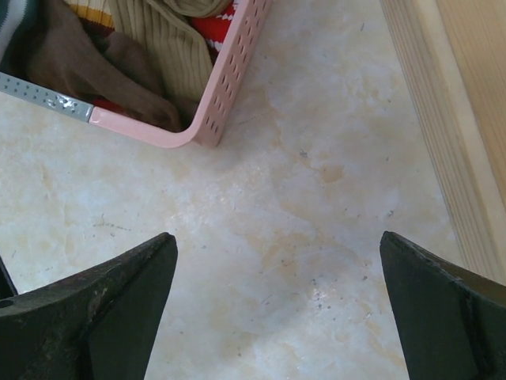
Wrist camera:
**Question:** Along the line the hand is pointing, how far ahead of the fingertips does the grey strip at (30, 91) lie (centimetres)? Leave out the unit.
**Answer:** 9.6

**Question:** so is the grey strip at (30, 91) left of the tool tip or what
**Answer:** yep

